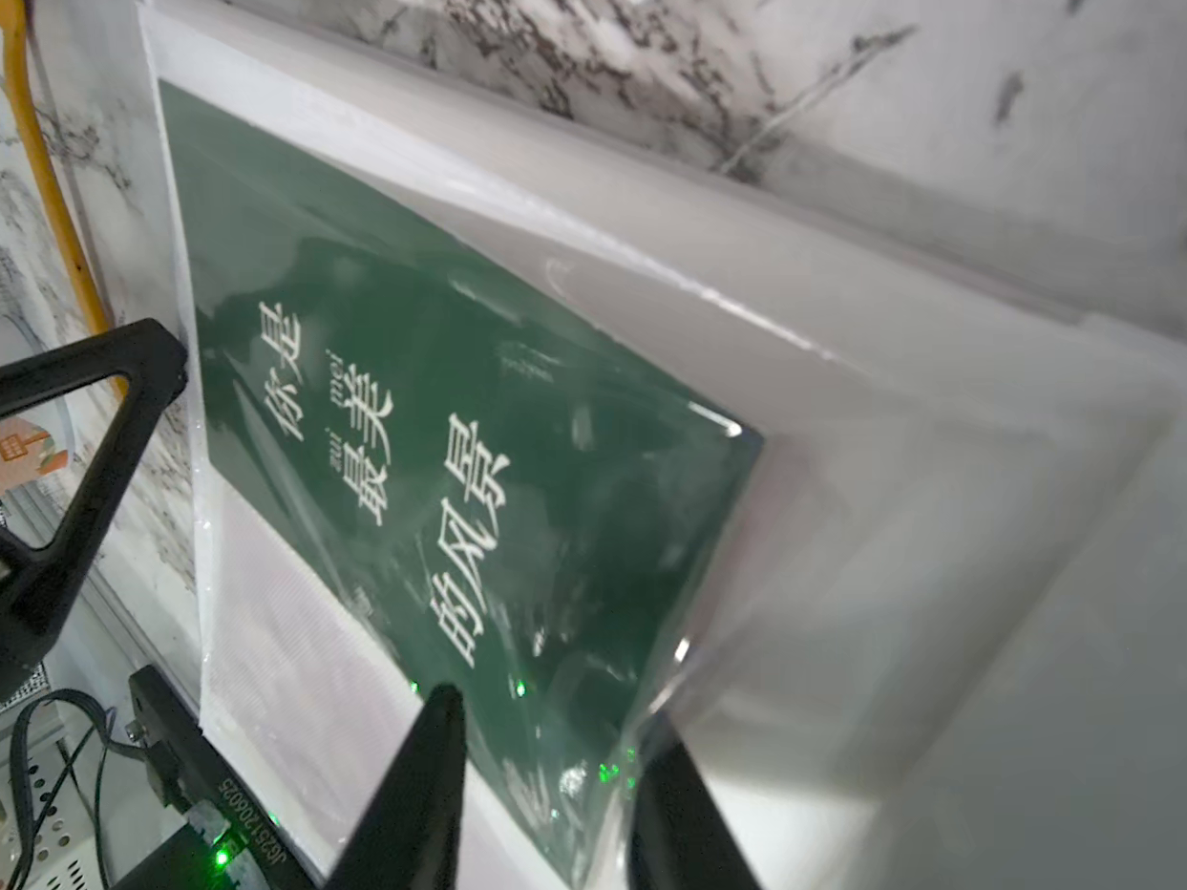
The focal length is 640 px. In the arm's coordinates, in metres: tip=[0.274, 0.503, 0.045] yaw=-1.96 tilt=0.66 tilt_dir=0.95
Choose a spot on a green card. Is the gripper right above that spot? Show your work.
Green card: pixel (486, 470)
Where the gripper would land: (600, 667)
Error right in the picture: about -0.024 m
Error up in the picture: about 0.026 m
Picture right, in the arm's axes = (cos(yaw), sin(yaw)) = (cos(-1.96), sin(-1.96)) = (-0.379, -0.925)
Picture up, in the arm's axes = (-sin(yaw), cos(yaw)) = (0.925, -0.379)
Move = error right * picture right + error up * picture up = -0.024 * (-0.379, -0.925) + 0.026 * (0.925, -0.379) = (0.033, 0.012) m
Target = tip + move = (0.274, 0.503) + (0.033, 0.012) = (0.307, 0.515) m
Length of the move = sqrt(0.033^2 + 0.012^2) = 0.035 m
Lined up (within 0.02 m)? 0.035 >= 0.02, so no
